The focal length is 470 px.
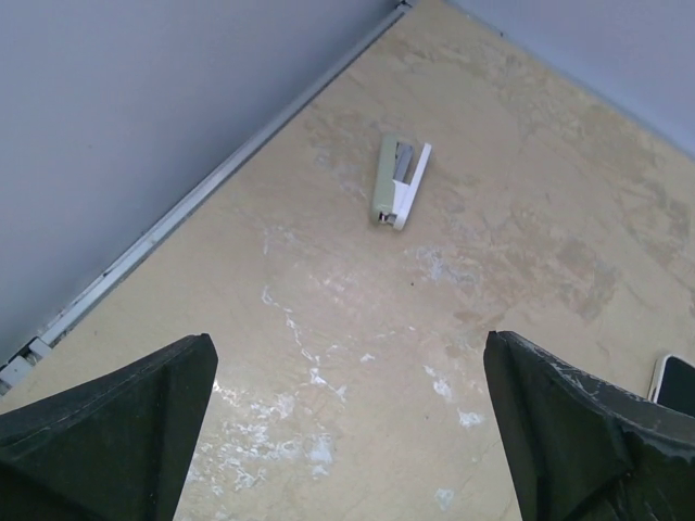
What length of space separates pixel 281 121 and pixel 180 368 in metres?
0.435

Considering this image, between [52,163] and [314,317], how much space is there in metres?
0.233

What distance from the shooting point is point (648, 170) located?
1.815 feet

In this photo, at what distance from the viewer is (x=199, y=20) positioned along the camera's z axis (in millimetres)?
369

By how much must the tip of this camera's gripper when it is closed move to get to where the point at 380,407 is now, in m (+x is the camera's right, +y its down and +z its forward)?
(0.028, 0.102, 0.258)

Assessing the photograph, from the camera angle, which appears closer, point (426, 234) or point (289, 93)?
point (426, 234)

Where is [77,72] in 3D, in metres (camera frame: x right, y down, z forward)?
(-0.174, -0.121, 0.311)

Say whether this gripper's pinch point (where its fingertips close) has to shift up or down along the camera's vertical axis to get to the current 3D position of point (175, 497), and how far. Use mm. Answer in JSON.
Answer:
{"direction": "down", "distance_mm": 35}

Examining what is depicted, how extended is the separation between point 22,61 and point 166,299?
20.9cm

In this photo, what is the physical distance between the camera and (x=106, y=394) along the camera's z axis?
9.5 cm

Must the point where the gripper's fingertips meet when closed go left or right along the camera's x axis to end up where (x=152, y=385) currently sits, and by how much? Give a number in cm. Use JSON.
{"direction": "left", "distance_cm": 4.6}

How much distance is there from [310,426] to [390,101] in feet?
1.205

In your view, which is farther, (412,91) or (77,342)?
(412,91)

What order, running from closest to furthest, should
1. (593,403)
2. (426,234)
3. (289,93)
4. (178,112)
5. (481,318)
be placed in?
(593,403) < (178,112) < (481,318) < (426,234) < (289,93)

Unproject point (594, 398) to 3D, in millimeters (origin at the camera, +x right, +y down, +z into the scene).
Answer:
(48, 27, 86)

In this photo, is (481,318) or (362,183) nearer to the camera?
(481,318)

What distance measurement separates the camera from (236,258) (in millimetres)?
445

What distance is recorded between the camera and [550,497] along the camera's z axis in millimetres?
98

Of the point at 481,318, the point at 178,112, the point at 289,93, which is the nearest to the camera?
the point at 178,112

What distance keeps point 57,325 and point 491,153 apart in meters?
0.467

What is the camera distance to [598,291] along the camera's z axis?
477 mm

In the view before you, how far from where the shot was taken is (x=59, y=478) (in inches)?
3.05

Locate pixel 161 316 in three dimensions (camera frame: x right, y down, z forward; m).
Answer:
(-0.162, 0.049, 0.416)

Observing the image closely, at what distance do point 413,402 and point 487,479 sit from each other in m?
0.090

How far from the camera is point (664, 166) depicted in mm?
559

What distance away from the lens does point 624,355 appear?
451 mm

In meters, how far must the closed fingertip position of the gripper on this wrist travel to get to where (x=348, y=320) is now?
0.287
